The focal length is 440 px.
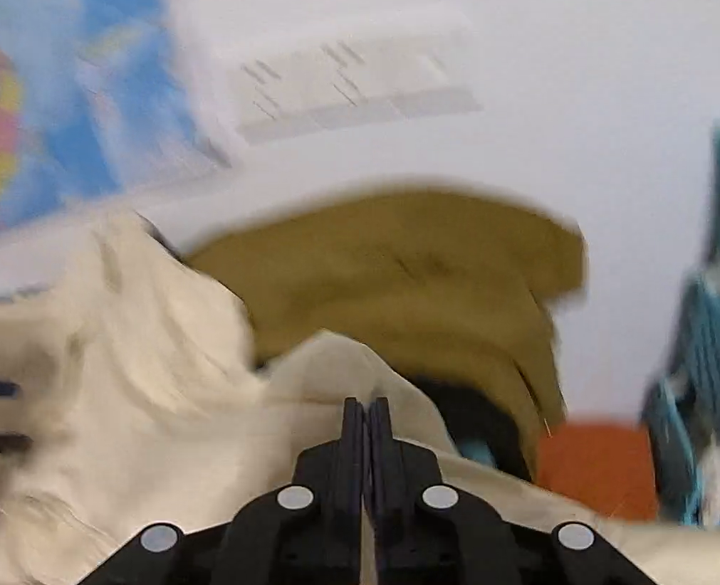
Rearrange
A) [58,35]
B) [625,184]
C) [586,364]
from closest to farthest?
[58,35] < [625,184] < [586,364]

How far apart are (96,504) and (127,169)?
0.391 meters

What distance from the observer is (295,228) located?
482 millimetres

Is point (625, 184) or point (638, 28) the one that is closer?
point (638, 28)

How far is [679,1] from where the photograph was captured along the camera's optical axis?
1.023ft

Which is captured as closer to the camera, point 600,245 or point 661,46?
point 661,46

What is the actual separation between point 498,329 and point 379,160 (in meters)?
0.237

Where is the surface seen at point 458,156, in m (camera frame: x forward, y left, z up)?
(0.459, -0.107, 0.148)

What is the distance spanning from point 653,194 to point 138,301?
2.016 ft

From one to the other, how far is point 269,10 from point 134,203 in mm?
295

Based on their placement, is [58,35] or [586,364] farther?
[586,364]

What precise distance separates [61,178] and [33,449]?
0.361 meters

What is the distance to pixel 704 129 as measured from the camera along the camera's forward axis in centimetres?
39.3

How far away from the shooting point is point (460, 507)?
0.069 metres

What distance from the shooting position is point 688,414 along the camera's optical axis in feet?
1.824

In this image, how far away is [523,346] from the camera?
12.81 inches

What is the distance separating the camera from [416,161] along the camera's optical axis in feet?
1.531

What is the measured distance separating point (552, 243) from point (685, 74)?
0.903ft

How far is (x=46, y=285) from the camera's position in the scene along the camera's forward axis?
0.600 m

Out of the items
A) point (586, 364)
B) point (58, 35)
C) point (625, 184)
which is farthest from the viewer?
point (586, 364)

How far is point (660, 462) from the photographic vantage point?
60.1cm

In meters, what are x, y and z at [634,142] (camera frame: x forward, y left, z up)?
(0.421, -0.318, 0.177)

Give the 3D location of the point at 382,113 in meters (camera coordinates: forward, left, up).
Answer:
(0.437, -0.023, 0.188)
